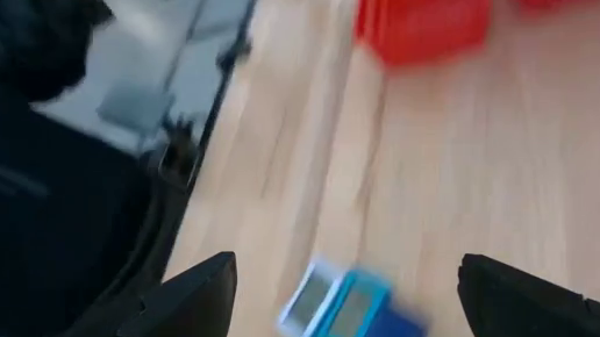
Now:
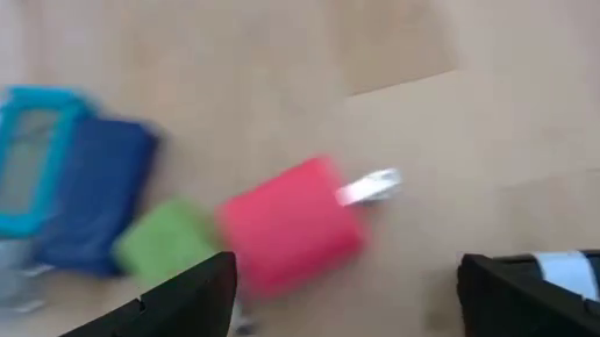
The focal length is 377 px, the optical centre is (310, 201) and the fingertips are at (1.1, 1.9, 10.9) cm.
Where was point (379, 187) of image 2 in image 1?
out of view
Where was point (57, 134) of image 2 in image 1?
[367, 312]
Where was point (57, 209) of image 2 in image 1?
out of view
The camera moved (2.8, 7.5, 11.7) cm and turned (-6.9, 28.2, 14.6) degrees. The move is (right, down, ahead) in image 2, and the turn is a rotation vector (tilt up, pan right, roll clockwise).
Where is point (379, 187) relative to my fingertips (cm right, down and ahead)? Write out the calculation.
Same point in image 1: out of view, so can't triangulate
Depth ≈ 13.4 cm
Right of the camera = (x − centre x) × depth / focal length = (379 − 310) × 13.4 / 377 = 2.5 cm
Down from the camera = (y − centre y) × depth / focal length = (187 − 201) × 13.4 / 377 = -0.5 cm
Offset = (right, down, depth) − fingertips = (2.5, -0.5, 13.4) − (1.1, 1.9, 10.9) = (1.4, -2.4, 2.5) cm
Between the fingers? no
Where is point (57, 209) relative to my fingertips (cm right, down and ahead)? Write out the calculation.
Same point in image 1: out of view, so can't triangulate
Depth ≈ 14.3 cm
Right of the camera = (x − centre x) × depth / focal length = (57 − 310) × 14.3 / 377 = -9.6 cm
Down from the camera = (y − centre y) × depth / focal length = (209 − 201) × 14.3 / 377 = 0.3 cm
Offset = (right, down, depth) − fingertips = (-9.6, 0.3, 14.3) − (1.1, 1.9, 10.9) = (-10.7, -1.6, 3.4) cm
Between the fingers? no
